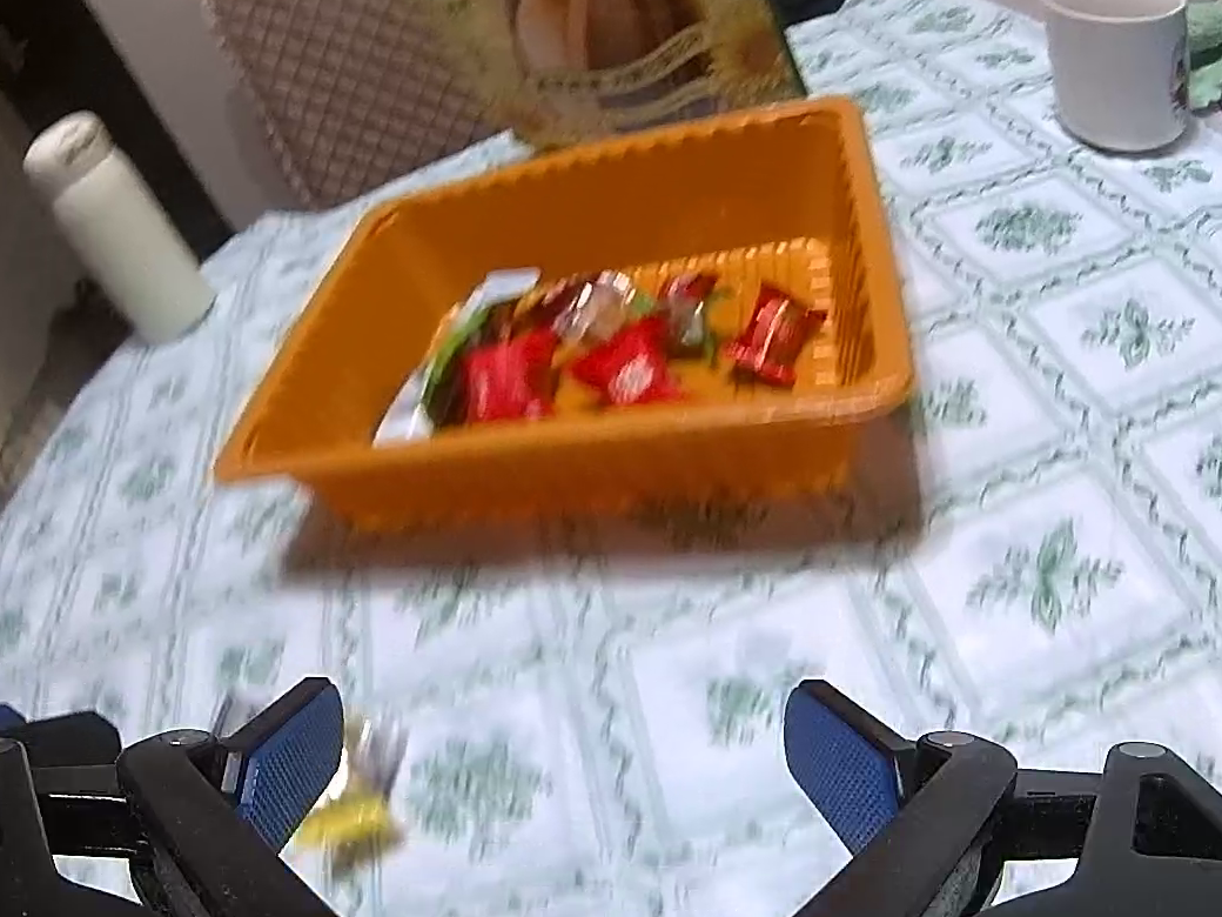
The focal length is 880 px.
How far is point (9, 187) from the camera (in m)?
2.568
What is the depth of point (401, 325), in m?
0.464
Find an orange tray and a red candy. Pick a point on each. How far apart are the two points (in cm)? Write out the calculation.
Orange tray: pixel (752, 198), depth ≈ 41.4 cm
Red candy: pixel (628, 373), depth ≈ 35.2 cm
Offset in the image plane ≈ 11.8 cm
Depth offset = 41.4 − 35.2 = 6.2 cm
Total distance = √(offset in the image plane² + depth offset²) = √(11.8² + 6.2²) = 13.3 cm
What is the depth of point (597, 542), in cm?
34.1
